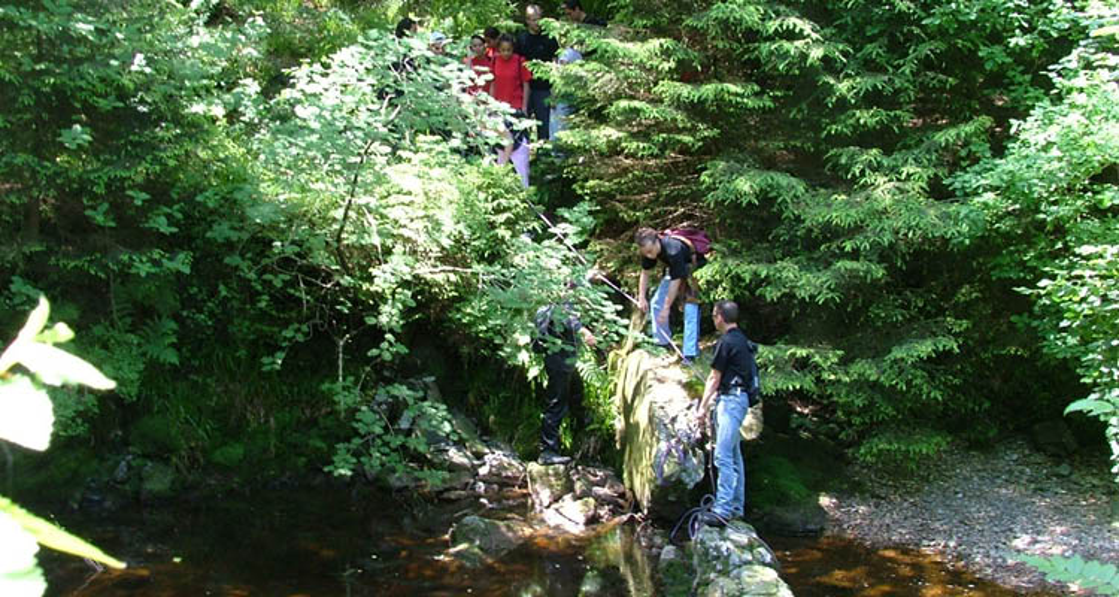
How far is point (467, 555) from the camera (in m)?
7.58
